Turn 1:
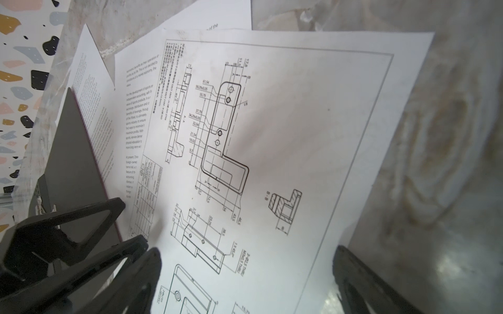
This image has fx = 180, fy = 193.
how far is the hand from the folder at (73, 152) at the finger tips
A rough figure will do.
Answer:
366 mm
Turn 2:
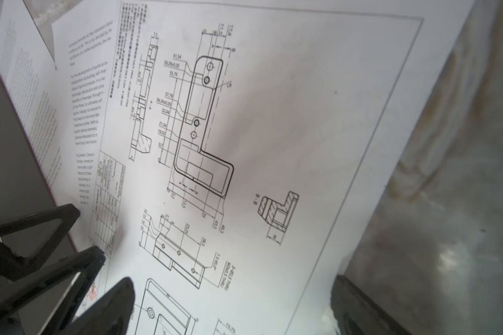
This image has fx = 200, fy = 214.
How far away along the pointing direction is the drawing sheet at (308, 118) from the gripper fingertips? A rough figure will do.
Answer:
36 mm
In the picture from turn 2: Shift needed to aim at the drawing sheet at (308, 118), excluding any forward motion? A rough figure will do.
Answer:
38 mm right; 65 mm up
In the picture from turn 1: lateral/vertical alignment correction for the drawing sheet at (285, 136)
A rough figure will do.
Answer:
25 mm right; 48 mm up
